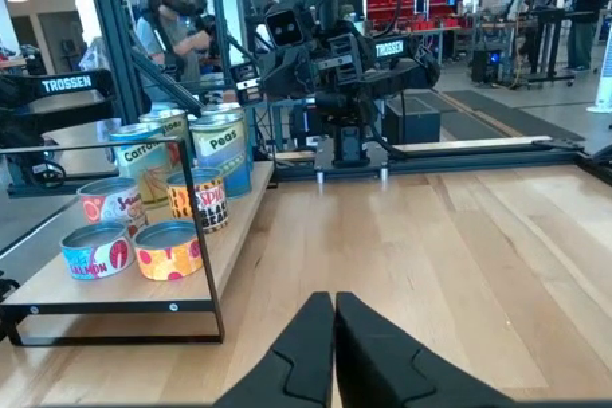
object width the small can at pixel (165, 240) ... 5.7 centimetres.
